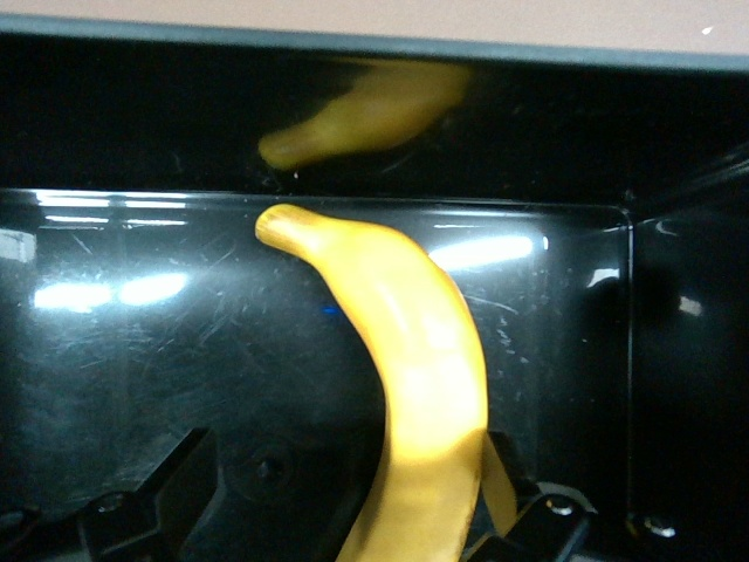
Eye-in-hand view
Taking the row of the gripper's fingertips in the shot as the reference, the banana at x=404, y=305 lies above it.
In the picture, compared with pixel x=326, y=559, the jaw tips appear higher.
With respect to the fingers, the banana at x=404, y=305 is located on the right.
